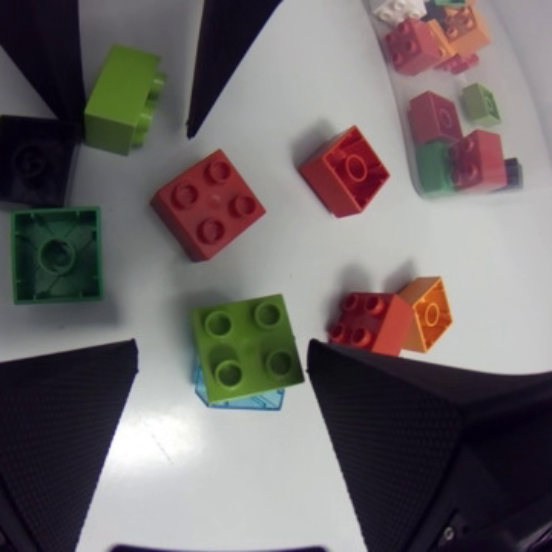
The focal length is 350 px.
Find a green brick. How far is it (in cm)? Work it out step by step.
Location: (249, 345)
Edges: (197, 358), (293, 336)
Apparent size = sqrt((293 - 197)**2 + (358 - 336)**2) = 98 px
Real size ~ 3.1 cm
Distance = focal length * real size / apparent size = 350 * 3.1 / 98 = 11.1 cm
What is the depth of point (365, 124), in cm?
18.5
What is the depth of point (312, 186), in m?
0.168
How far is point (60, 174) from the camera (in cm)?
11.1
